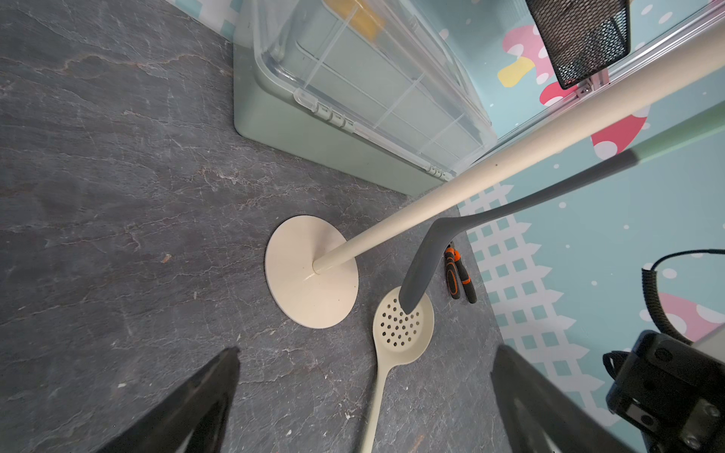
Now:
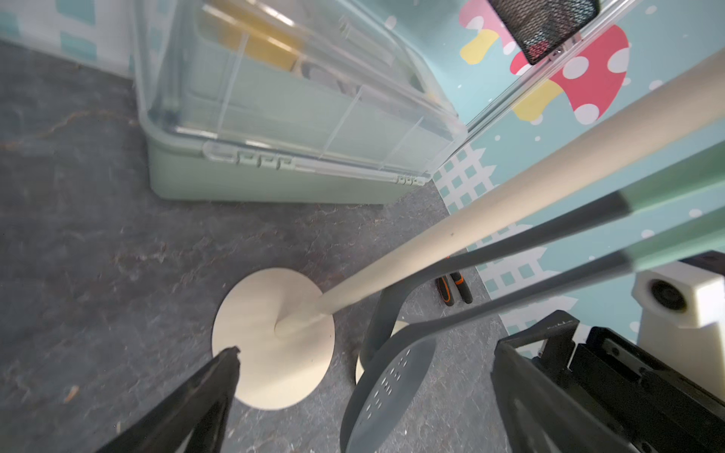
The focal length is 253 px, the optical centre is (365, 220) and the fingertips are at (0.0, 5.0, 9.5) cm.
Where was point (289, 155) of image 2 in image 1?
[351, 119]
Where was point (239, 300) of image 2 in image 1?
[287, 233]
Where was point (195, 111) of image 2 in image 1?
[296, 62]
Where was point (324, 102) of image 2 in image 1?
[390, 80]
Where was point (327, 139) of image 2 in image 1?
[383, 113]
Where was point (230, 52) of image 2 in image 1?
[339, 19]
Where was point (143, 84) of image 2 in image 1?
[260, 33]
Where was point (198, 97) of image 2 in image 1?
[303, 51]
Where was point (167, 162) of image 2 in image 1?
[260, 100]
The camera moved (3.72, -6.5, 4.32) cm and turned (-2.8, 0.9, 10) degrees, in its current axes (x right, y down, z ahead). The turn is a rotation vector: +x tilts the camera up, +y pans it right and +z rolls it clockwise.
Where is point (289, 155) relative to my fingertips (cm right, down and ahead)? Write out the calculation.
Same point in image 1: (351, 119)
Lens distortion: small, but non-square pixels can throw off triangulation
Estimated depth ≈ 27.0 cm
Right of the camera ≈ -8.2 cm
Down from the camera ≈ -6.5 cm
From the fingertips = (right, down, depth) - fingertips = (-8.2, -6.5, 27.0) - (0.0, 5.0, 9.5) = (-8.2, -11.5, 17.5) cm
Would the fingertips close on that exact spot? no
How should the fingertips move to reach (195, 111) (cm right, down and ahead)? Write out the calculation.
Same point in image 1: (296, 62)
Lens distortion: small
Corrected for the turn = (296, 62) rotated by (2.8, -0.9, -10) degrees = (261, 59)
Parallax in x = 261 - 195 = 66 px
Pixels from centre = 261 - 365 = -104 px
Depth = (focal length × move right - pixels from centre × move ahead) / parallax = (253 × 3.72 - (-104) × 4.32) / 66 = (941.16 - (-449.28)) / 66 = 1390.44 / 66 = 21.1 cm
Right of the camera ≈ -14.2 cm
Down from the camera ≈ -8.5 cm
From the fingertips = (right, down, depth) - fingertips = (-14.2, -8.5, 21.1) - (0.0, 5.0, 9.5) = (-14.2, -13.5, 11.6) cm
Would the fingertips close on that exact spot? no
